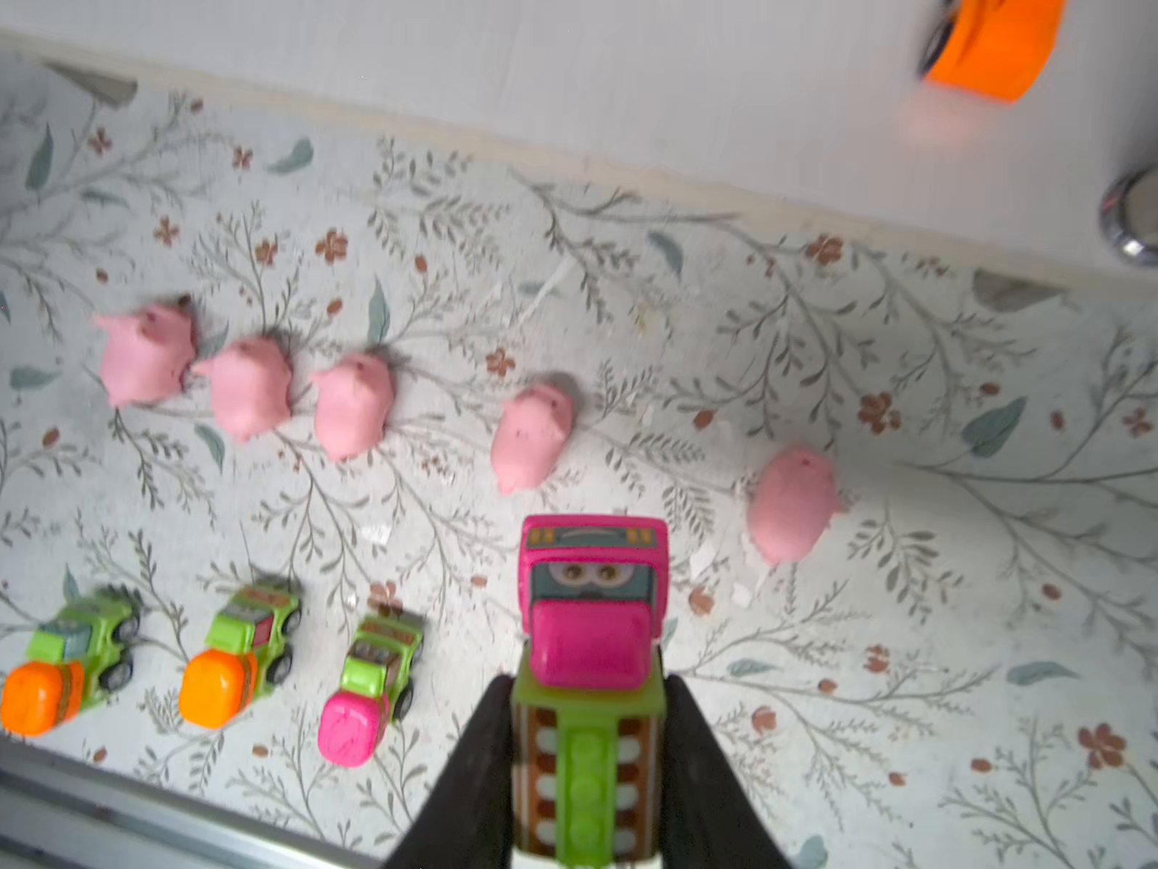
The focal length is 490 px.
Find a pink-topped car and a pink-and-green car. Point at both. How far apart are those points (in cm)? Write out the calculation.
Pink-topped car: at (593, 563), depth ≈ 8.3 cm
Pink-and-green car: at (370, 701), depth ≈ 21.0 cm
Gap in the image plane ≈ 13.1 cm
Depth gap = 21.0 - 8.3 = 12.7 cm
Total distance = √(gap in the image plane² + depth gap²) = √(13.1² + 12.7²) = 18.2 cm
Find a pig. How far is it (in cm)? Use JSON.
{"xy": [148, 354], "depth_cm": 23.0}
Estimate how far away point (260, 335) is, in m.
0.251
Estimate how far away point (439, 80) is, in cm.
17.9
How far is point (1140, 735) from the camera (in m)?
0.210
